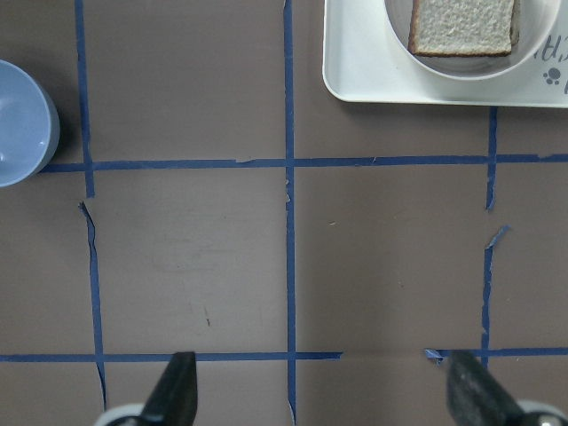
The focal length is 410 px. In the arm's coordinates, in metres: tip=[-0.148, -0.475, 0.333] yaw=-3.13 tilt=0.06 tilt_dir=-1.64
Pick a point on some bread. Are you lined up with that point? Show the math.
Bread: at (446, 27)
Going straight down, the gripper lands at: (297, 246)
Gap right in the image ≈ 0.165 m
Gap up in the image ≈ 0.240 m
Image right, in the arm's axes = (cos(yaw), sin(yaw)) = (cos(-3.13), sin(-3.13)) = (-1.000, -0.012)
Image up, in the arm's axes = (-sin(yaw), cos(yaw)) = (0.012, -1.000)
Move = gap right × image right + gap up × image up = 0.165 × (-1.000, -0.012) + 0.240 × (0.012, -1.000) = (-0.162, -0.242) m
Target = tip + move = (-0.148, -0.475) + (-0.162, -0.242) = (-0.310, -0.717) m
Distance to move = √((-0.162)² + (-0.242)²) = 0.291 m
Lined up (within 0.02 m)? 0.291 ≥ 0.02, so no
